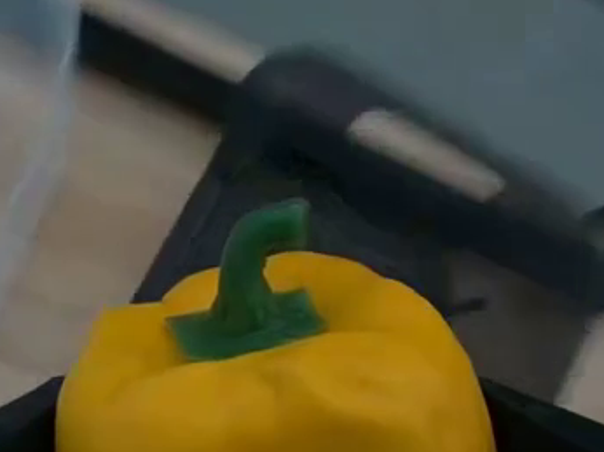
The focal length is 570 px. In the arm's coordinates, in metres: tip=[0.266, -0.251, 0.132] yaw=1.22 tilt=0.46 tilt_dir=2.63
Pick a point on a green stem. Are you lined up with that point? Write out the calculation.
Green stem: at (253, 285)
Going straight down, the gripper lands at: (279, 400)
Error right in the image ≈ -0.008 m
Error up in the image ≈ 0.018 m
Image right, in the arm's axes = (cos(yaw), sin(yaw)) = (cos(1.22), sin(1.22)) = (0.344, 0.939)
Image up, in the arm's axes = (-sin(yaw), cos(yaw)) = (-0.939, 0.344)
Move = error right × image right + error up × image up = -0.008 × (0.344, 0.939) + 0.018 × (-0.939, 0.344) = (-0.020, -0.001) m
Goal = tip + move = (0.266, -0.251) + (-0.020, -0.001) = (0.246, -0.252) m
Distance to move = √((-0.020)² + (-0.001)²) = 0.02002 m
Lined up (within 0.02 m)? 0.02002 ≥ 0.02, so no
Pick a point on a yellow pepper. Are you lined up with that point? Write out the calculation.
Yellow pepper: at (281, 442)
Going straight down, the gripper lands at: (279, 400)
Error right in the image ≈ -0.006 m
Error up in the image ≈ -0.003 m
Image right, in the arm's axes = (cos(yaw), sin(yaw)) = (cos(1.22), sin(1.22)) = (0.344, 0.939)
Image up, in the arm's axes = (-sin(yaw), cos(yaw)) = (-0.939, 0.344)
Move = error right × image right + error up × image up = -0.006 × (0.344, 0.939) + (-0.003) × (-0.939, 0.344) = (0.001, -0.007) m
Goal = tip + move = (0.266, -0.251) + (0.001, -0.007) = (0.267, -0.258) m
Distance to move = √(0.001² + (-0.007)²) = 0.007 m
Lined up (within 0.02 m)? 0.007 < 0.02, so yes
